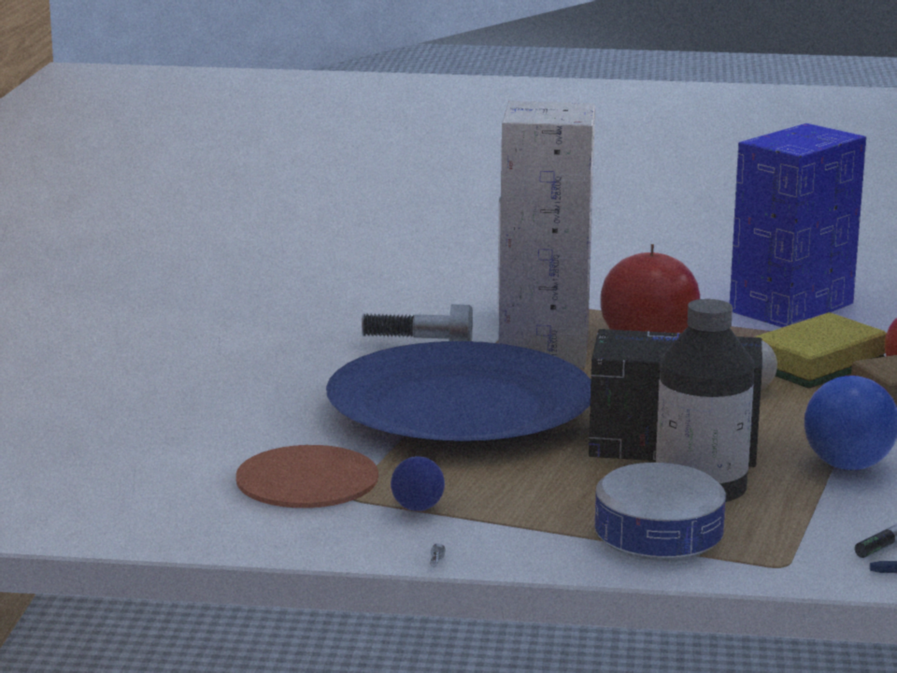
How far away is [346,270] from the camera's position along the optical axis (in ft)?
6.110

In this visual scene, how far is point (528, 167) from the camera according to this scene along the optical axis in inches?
61.89

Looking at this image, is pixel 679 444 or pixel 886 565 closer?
pixel 886 565

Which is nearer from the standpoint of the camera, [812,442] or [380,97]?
[812,442]

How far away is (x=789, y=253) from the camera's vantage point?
1698 millimetres

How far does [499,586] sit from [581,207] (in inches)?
15.87

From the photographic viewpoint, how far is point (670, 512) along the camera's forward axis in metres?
1.292

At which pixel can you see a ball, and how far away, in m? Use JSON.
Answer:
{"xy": [418, 483], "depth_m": 1.351}

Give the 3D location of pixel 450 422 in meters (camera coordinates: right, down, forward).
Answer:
(0.002, 0.065, 1.508)

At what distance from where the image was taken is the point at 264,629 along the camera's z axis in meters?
2.626

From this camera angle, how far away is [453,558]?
4.295 feet

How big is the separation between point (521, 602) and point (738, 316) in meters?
0.545

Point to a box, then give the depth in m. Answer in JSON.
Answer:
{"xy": [547, 227], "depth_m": 1.587}

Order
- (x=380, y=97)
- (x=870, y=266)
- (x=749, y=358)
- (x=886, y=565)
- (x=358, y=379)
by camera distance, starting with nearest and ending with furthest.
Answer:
(x=886, y=565) < (x=749, y=358) < (x=358, y=379) < (x=870, y=266) < (x=380, y=97)

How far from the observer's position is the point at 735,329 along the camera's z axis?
5.623ft

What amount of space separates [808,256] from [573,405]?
1.035 ft

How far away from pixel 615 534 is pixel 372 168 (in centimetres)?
95.5

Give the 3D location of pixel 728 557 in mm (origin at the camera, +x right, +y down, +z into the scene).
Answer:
(181, 143, 1309)

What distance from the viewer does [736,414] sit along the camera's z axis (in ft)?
4.489
